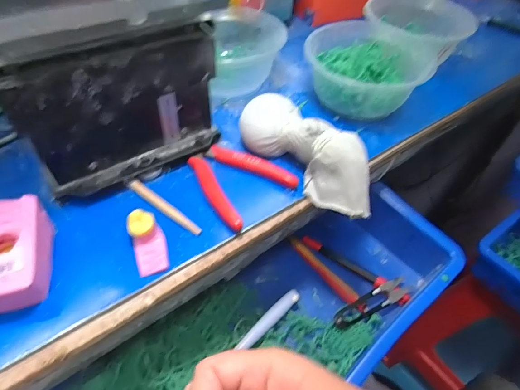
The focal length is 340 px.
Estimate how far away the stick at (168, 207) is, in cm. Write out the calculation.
Edge pixels: (130, 181), (200, 234)
True size ≈ 7.5 cm
Size in the image = sqrt((200 - 130)^2 + (234 - 181)^2) = 88 px
Distance from the camera = focal length * true size / size in the image = 340 * 7.5 / 88 = 29.0 cm
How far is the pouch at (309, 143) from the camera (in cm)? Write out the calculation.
Edge pixels: (239, 119), (368, 187)
True size ≈ 13.5 cm
Size in the image = sqrt((368 - 239)^2 + (187 - 119)^2) = 146 px
Distance from the camera = focal length * true size / size in the image = 340 * 13.5 / 146 = 31.4 cm
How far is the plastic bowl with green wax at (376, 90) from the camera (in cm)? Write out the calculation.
Edge pixels: (307, 61), (435, 62)
True size ≈ 14.6 cm
Size in the image = sqrt((435 - 307)^2 + (62 - 61)^2) = 128 px
Distance from the camera = focal length * true size / size in the image = 340 * 14.6 / 128 = 38.8 cm
